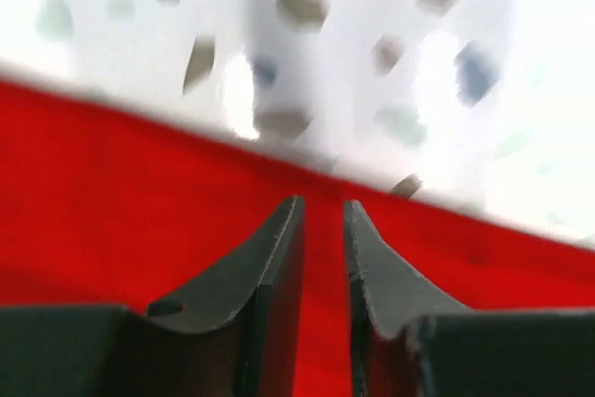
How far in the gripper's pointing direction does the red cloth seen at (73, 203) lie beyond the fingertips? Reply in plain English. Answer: The axial distance from the jaws to the red cloth seen at (73, 203) is 14 mm.
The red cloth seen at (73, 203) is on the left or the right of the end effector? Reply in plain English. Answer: To reach the red cloth seen at (73, 203), the hand has to go left.
